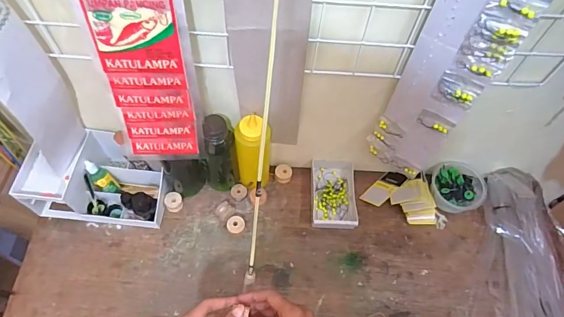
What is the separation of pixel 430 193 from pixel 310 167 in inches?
9.29

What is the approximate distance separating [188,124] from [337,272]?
368 mm

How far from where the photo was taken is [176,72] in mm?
492

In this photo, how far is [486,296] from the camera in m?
0.662

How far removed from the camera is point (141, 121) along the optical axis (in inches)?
21.99

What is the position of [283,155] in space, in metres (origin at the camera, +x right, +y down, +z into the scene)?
(0.002, -0.005, 0.765)

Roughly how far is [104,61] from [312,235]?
0.454 metres

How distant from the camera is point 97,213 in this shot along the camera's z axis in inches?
28.20

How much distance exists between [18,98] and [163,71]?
0.192 metres

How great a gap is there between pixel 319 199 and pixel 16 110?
50.9 centimetres

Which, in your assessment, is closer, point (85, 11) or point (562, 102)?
point (85, 11)

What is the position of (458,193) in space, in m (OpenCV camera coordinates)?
(0.334, 0.067, 0.721)

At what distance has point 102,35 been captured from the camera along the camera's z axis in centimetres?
45.1

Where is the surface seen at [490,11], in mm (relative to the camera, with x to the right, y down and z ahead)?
(214, -151, 399)

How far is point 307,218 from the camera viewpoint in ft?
2.428

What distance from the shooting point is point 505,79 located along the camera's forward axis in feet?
1.806

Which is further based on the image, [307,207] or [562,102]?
[307,207]

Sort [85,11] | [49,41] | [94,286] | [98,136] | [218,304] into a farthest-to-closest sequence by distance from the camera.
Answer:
[98,136] → [94,286] → [49,41] → [218,304] → [85,11]

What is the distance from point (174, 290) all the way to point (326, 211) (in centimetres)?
31.4

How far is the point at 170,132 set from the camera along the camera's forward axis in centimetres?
58.1

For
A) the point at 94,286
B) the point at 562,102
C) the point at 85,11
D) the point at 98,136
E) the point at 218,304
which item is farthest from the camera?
the point at 98,136

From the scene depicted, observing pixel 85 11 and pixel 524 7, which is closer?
pixel 524 7

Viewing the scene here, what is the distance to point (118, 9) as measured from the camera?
43.1cm
